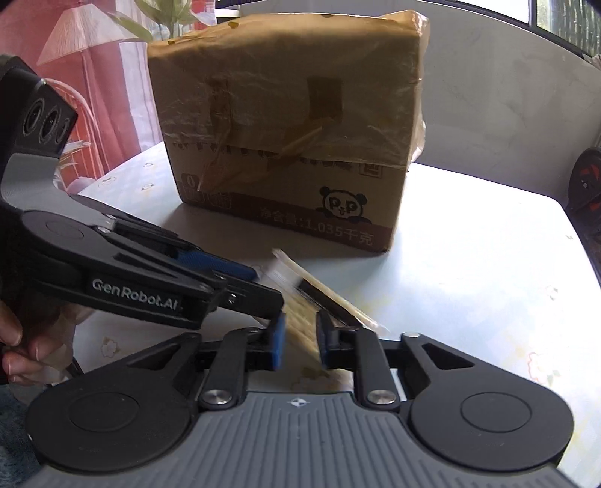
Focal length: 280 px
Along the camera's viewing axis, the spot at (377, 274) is 26.3 cm out.
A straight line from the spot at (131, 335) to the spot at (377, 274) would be 24.2 cm long.
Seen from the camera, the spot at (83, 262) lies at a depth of 7.7 cm.
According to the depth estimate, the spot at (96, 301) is 8.3 cm from the camera.
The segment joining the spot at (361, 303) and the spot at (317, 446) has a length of 20.3 cm.
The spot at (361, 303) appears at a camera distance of 23.9 cm.
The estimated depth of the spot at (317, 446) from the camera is 4.3 cm.
